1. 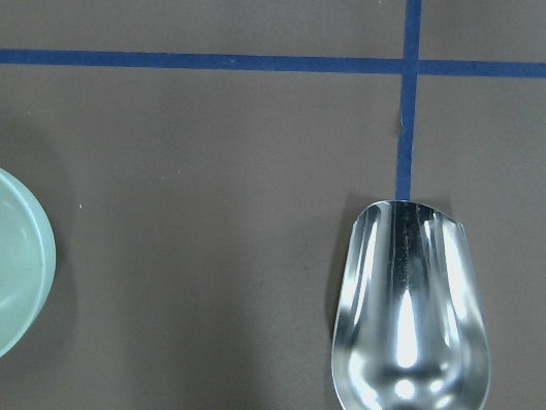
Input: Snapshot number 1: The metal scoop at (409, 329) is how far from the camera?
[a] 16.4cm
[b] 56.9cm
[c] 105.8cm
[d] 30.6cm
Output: d
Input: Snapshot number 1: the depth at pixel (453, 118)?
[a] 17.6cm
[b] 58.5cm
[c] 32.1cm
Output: c
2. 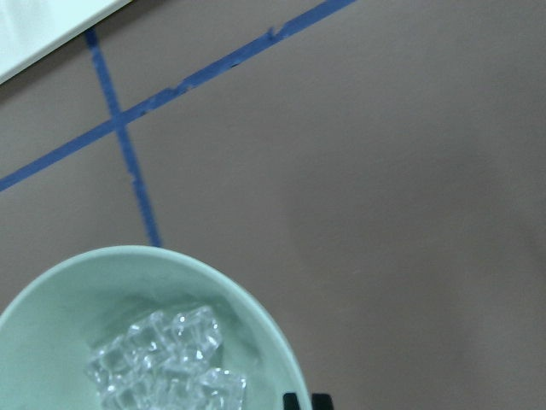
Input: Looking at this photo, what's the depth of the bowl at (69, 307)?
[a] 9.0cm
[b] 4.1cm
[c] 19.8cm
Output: c
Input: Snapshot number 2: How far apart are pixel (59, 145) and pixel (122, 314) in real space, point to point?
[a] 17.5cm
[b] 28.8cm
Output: a
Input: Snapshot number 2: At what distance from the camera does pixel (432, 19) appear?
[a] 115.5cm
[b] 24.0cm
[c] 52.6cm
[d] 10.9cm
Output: b
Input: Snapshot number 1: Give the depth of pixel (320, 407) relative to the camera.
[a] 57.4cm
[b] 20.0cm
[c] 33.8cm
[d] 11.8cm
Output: c
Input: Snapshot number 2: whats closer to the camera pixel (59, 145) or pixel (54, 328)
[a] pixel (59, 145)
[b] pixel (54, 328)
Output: b
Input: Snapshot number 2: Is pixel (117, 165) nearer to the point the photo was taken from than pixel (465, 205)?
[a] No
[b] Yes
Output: a
